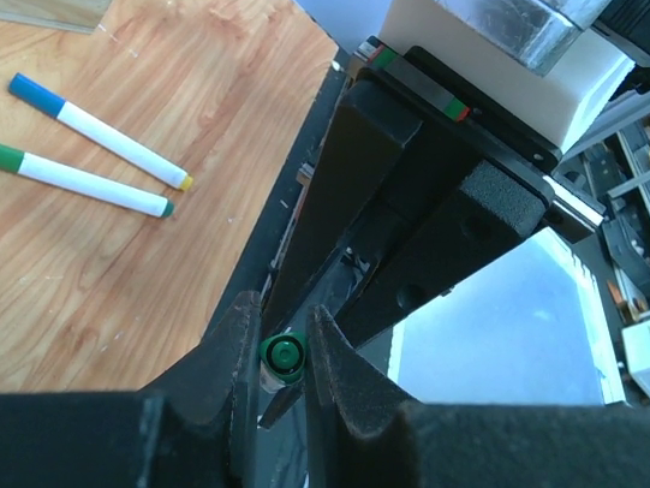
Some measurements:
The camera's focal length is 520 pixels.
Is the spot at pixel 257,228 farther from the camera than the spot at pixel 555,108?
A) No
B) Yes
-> B
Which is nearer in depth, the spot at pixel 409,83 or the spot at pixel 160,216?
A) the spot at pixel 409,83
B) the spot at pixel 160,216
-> A
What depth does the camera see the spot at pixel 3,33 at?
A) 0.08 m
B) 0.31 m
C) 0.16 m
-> B
